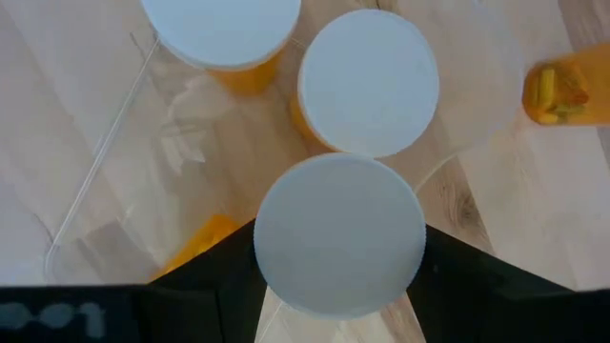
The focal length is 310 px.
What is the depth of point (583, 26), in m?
0.18
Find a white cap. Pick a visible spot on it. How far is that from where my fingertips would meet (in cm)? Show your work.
Where the fingertips would meet: at (336, 228), depth: about 11.0 cm
White cap: at (369, 72), depth: about 9.4 cm
Ahead = object depth - fingertip depth = 9.4 - 11.0 = -1.6 cm
Right of the fingertips: about 0.9 cm
Down from the fingertips: about -5.0 cm
Distance = sqrt(ahead^2 + right^2 + down^2) = sqrt((-1.6)^2 + 0.9^2 + (-5.0)^2) = 5.3 cm
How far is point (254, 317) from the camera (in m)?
0.08
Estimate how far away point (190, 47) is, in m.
0.09
